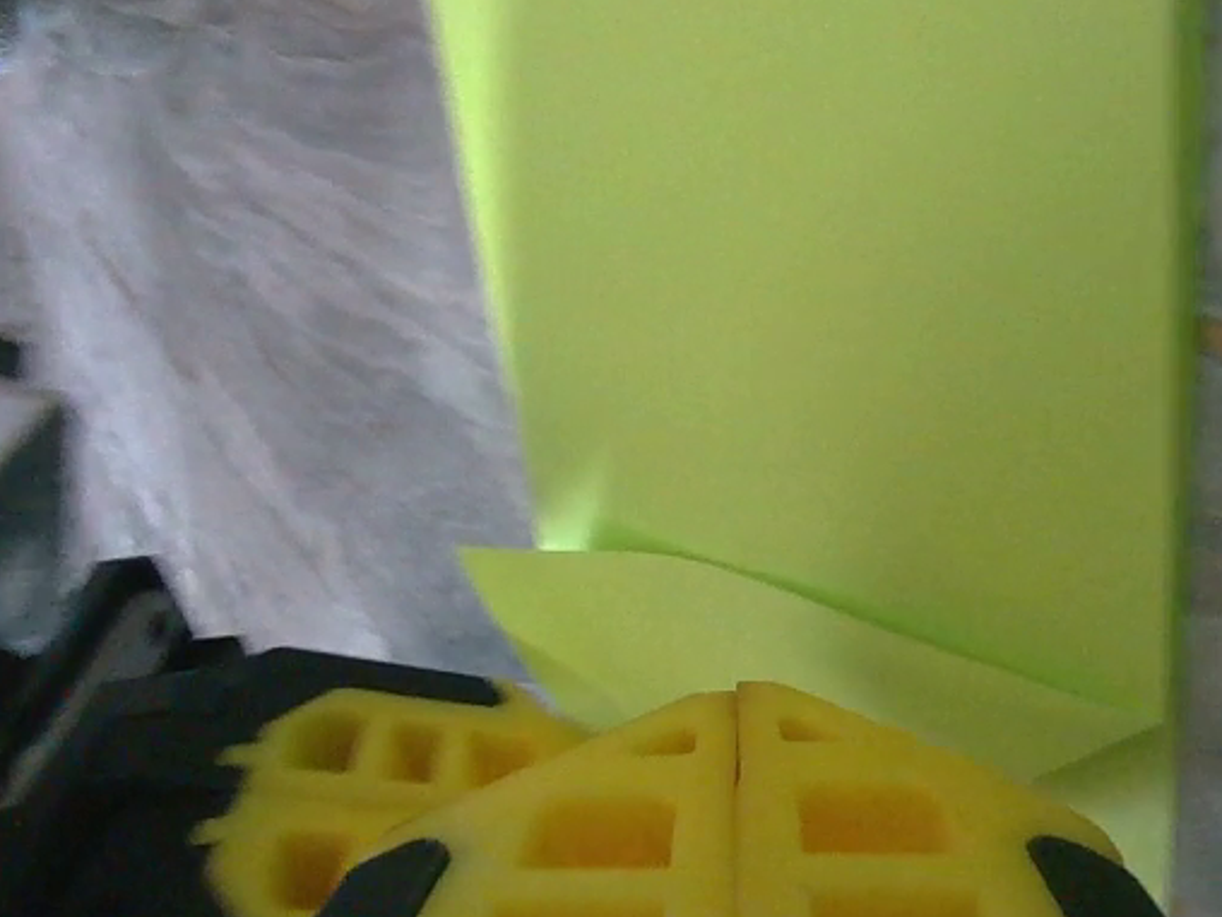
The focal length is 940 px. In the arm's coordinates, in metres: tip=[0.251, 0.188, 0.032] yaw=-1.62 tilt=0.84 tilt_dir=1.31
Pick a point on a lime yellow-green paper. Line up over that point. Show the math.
Lime yellow-green paper: pixel (823, 90)
Spot straight below the gripper: (849, 669)
Gap right in the image: about -0.003 m
Gap up in the image: about 0.062 m
Image right, in the arm's axes = (cos(yaw), sin(yaw)) = (cos(-1.62), sin(-1.62)) = (-0.049, -0.999)
Image up, in the arm's axes = (-sin(yaw), cos(yaw)) = (0.999, -0.049)
Move = gap right * image right + gap up * image up = -0.003 * (-0.049, -0.999) + 0.062 * (0.999, -0.049) = (0.062, 0.000) m
Target = tip + move = (0.251, 0.188) + (0.062, 0.000) = (0.313, 0.188) m
Length of the move = sqrt(0.062^2 + 0.000^2) = 0.062 m
Lined up before the move (within 0.02 m)? 0.062 >= 0.02, so no
